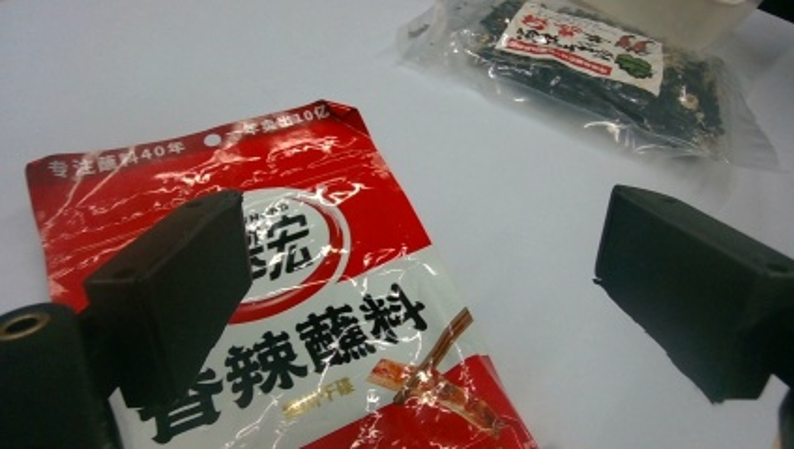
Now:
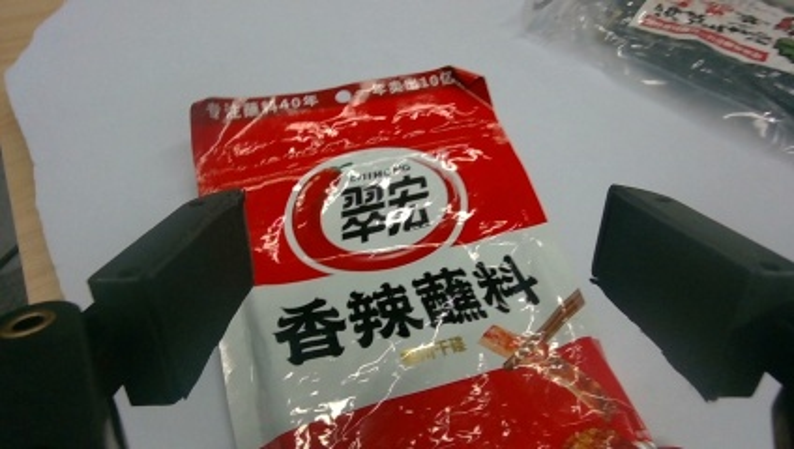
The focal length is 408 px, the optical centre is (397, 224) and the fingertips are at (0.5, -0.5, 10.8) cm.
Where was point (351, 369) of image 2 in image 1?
[228, 436]
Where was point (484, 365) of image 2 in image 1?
[373, 404]
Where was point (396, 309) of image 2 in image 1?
[278, 359]
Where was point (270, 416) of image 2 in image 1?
out of view
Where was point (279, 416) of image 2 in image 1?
out of view
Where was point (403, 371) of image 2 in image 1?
[286, 426]
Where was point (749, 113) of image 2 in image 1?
[603, 121]
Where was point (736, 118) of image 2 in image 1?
[594, 127]
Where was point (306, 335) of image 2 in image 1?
[176, 406]
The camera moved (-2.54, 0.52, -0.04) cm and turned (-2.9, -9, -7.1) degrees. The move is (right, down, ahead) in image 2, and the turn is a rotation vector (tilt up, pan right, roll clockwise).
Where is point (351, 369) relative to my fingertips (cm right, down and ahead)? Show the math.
Match in image 1: (228, 436)
Lens distortion: small
Corrected for the turn = (228, 436) rotated by (2.9, 9, 7.1) degrees = (280, 383)
Disparity in x = 280 − 351 = -71 px
Pixels from centre = 280 − 397 = -117 px
Depth = (focal length × move right − pixels from centre × move ahead) / disparity = (408 × (-2.54) − (-117) × (-0.04)) / (-71) = (-1036.32 − 4.68) / (-71) = -1041 / (-71) = 14.7 cm
Right of the camera = (x − centre x) × depth / focal length = (351 − 397) × 14.7 / 408 = -1.7 cm
Down from the camera = (y − centre y) × depth / focal length = (369 − 224) × 14.7 / 408 = 5.2 cm
Offset = (right, down, depth) − fingertips = (-1.7, 5.2, 14.7) − (0.5, -0.5, 10.8) = (-2.2, 5.7, 3.9) cm
Would the fingertips close on that exact spot? no
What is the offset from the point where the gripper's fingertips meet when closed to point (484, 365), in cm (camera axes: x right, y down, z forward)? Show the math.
Match in image 1: (373, 404)
Lens distortion: small
Corrected for the turn = (373, 404) rotated by (2.9, 9, 7.1) degrees = (417, 379)
Disparity in x = 417 − 484 = -67 px
Pixels from centre = 417 − 397 = 20 px
Depth = (focal length × move right − pixels from centre × move ahead) / disparity = (408 × (-2.54) − 20 × (-0.04)) / (-67) = (-1036.32 − (-0.8)) / (-67) = -1035.52 / (-67) = 15.5 cm
Right of the camera = (x − centre x) × depth / focal length = (484 − 397) × 15.5 / 408 = 3.3 cm
Down from the camera = (y − centre y) × depth / focal length = (365 − 224) × 15.5 / 408 = 5.4 cm
Offset = (right, down, depth) − fingertips = (3.3, 5.4, 15.5) − (0.5, -0.5, 10.8) = (2.8, 5.9, 4.7) cm
Would the fingertips close on that exact spot? no
